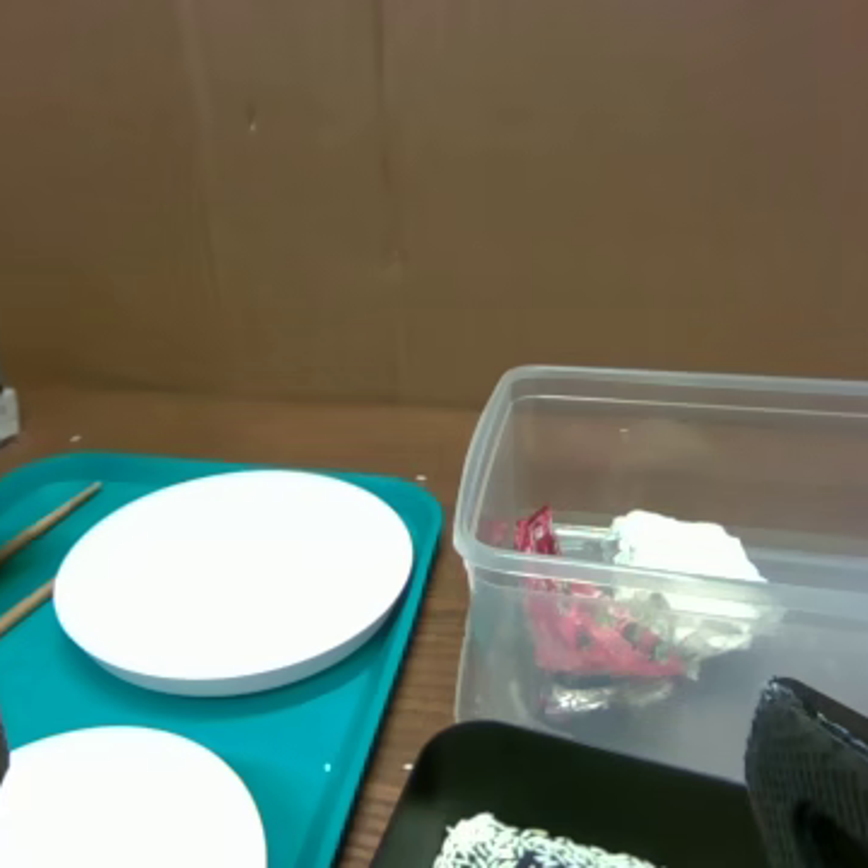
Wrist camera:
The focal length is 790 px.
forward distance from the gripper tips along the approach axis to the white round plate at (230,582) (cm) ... 27.5
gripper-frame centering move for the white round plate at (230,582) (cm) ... left by 7.7, then down by 17.6
